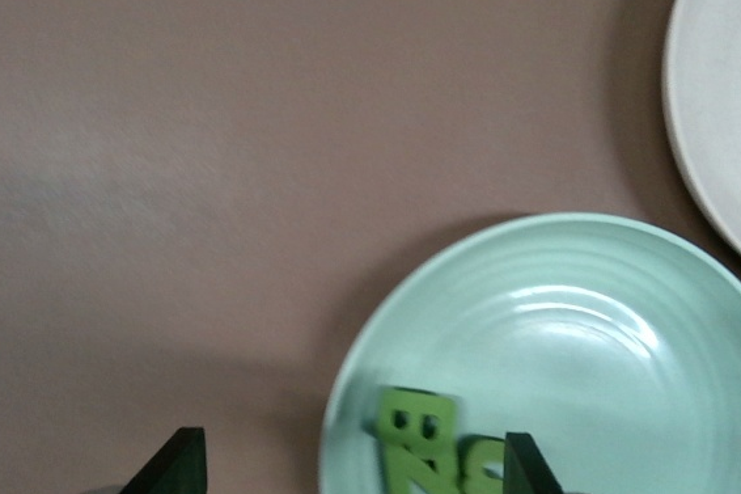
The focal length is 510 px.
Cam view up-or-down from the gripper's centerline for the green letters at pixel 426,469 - down
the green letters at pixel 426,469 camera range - 21 cm
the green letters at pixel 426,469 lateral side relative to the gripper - right
